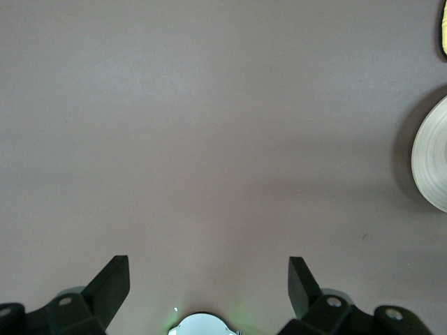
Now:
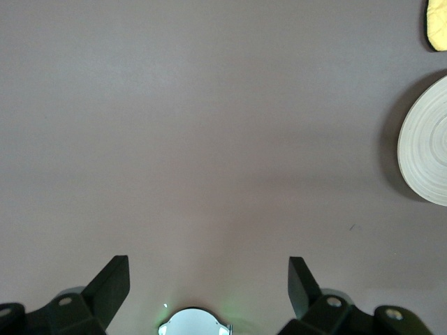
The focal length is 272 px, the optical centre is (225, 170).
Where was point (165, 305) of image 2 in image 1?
[176, 309]
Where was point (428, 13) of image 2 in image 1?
[443, 24]
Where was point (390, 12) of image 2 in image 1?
[405, 23]
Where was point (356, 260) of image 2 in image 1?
[368, 270]
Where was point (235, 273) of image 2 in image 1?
[246, 279]
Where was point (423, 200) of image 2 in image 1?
[438, 211]
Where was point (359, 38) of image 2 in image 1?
[373, 48]
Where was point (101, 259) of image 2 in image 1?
hidden
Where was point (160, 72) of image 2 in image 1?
[177, 80]
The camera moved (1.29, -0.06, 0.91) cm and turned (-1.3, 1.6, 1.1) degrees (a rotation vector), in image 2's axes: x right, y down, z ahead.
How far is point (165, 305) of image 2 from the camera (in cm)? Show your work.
Match in image 1: (176, 309)
Lens distortion: small
Corrected for the turn = (176, 309) rotated by (1.3, -1.6, -1.1) degrees = (171, 303)
Parallax in x = 171 - 165 = 6 px, too small to triangulate
Depth by eye ≈ 71.4 cm
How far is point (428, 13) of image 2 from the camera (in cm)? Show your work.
Match in image 1: (443, 24)
Lens distortion: small
Corrected for the turn = (443, 24) rotated by (1.3, -1.6, -1.1) degrees = (431, 15)
Parallax in x = 431 - 428 = 3 px, too small to triangulate
Depth by eye ≈ 52.4 cm
